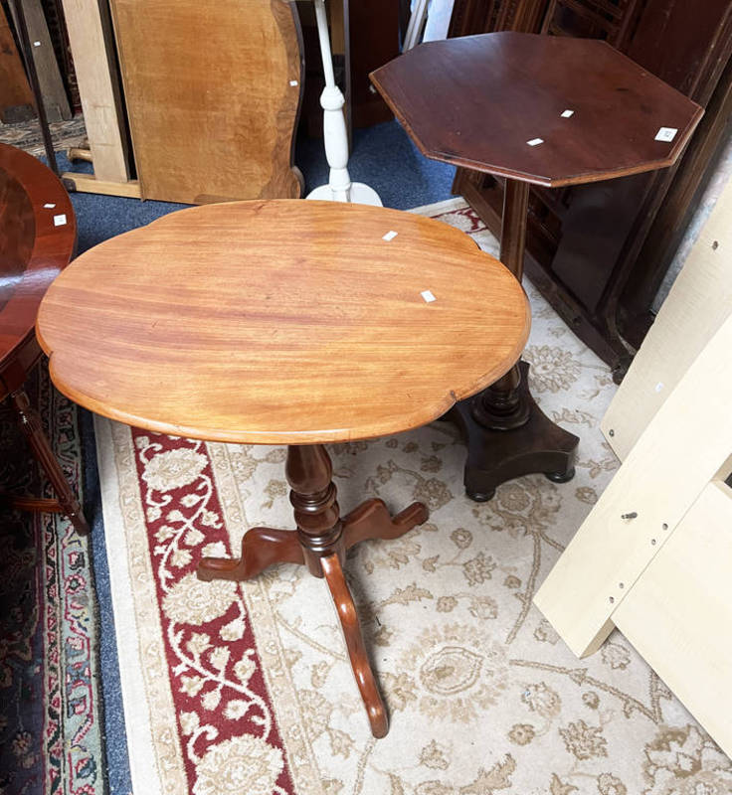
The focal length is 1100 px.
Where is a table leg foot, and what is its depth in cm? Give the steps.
Position in the image: (356, 646)
Opposite edges: (328, 555), (382, 735)
Span in the image = sqrt((382 - 328)**2 + (735 - 555)**2) = 188 px
Physical span ~ 30.4 cm
Distance from the camera = focal length * physical span / span in the image = 1100 * 30.4 / 188 = 177.9 cm
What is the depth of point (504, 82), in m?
1.83
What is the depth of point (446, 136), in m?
1.69
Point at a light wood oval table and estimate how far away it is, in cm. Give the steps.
Position in the image: (287, 351)
Opposite edges: (41, 307), (490, 383)
Span in the image = sqrt((490 - 41)**2 + (383 - 307)**2) = 455 px
Physical span ~ 63.4 cm
Distance from the camera = focal length * physical span / span in the image = 1100 * 63.4 / 455 = 153.3 cm
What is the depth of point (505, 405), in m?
2.08
